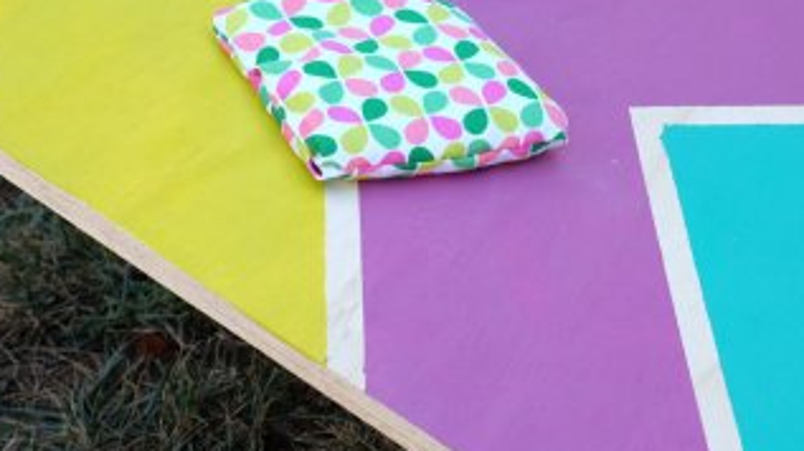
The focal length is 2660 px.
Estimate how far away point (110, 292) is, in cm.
157.5
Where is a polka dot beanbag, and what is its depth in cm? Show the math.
Location: (386, 79)
Edges: (216, 26), (566, 138)
Size in pixels = √((566 - 216)² + (138 - 26)²) = 367 px
Actual size ≈ 17.3 cm
Distance = focal length × actual size / size in pixels = 2660 × 17.3 / 367 = 125.4 cm
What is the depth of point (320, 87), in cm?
123.6
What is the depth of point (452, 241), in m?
1.20
